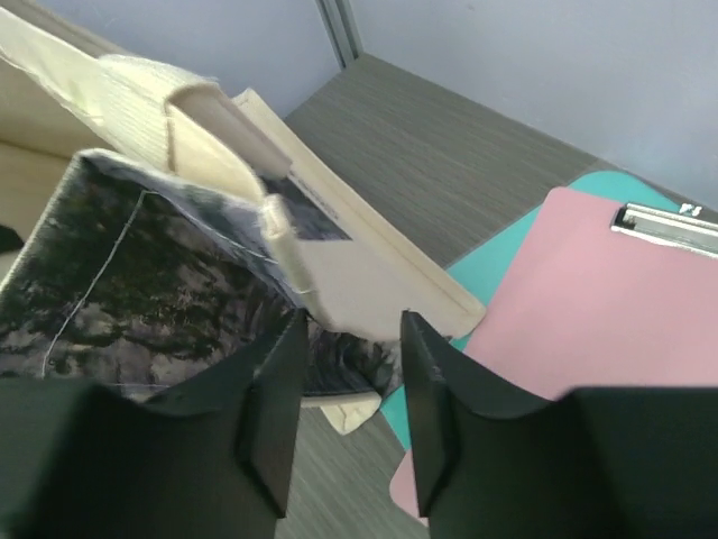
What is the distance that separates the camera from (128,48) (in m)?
0.438

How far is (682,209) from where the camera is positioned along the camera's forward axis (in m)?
0.359

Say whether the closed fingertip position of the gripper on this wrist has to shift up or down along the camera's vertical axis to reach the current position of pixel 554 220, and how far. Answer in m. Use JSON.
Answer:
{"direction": "up", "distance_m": 0.061}

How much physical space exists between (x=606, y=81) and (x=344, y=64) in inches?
14.19

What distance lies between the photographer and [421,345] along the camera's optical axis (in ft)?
0.365

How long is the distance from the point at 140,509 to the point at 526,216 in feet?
1.318

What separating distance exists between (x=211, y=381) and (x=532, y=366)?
11.87 inches

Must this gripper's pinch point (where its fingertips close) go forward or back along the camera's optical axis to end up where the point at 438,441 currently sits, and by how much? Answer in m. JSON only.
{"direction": "back", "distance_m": 0.062}

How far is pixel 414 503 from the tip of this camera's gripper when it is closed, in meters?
0.226

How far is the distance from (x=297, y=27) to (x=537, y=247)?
39.8 cm

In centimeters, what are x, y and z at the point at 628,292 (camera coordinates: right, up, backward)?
(20.8, -1.8, -33.8)

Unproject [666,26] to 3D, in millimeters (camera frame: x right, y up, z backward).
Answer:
(201, 159, -286)

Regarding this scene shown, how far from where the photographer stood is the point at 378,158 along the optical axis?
490 millimetres

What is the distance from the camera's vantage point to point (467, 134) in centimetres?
47.1

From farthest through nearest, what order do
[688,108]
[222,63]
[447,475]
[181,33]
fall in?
1. [222,63]
2. [181,33]
3. [688,108]
4. [447,475]

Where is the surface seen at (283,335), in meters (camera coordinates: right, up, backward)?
(-0.020, -0.017, -0.115)

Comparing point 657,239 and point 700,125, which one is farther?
point 657,239

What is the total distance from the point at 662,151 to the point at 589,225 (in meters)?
0.079

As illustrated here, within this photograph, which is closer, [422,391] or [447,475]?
[447,475]

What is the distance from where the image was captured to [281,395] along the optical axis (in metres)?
0.108

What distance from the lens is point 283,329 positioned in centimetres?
12.0

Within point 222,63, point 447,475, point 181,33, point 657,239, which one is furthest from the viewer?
point 222,63

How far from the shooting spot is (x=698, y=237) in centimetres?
34.0

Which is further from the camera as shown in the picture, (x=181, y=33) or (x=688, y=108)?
(x=181, y=33)

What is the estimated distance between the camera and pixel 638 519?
1.22 inches

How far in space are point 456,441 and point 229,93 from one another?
0.547 m

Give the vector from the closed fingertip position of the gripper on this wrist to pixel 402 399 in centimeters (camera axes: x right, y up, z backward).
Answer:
(3.6, -8.7, -20.3)
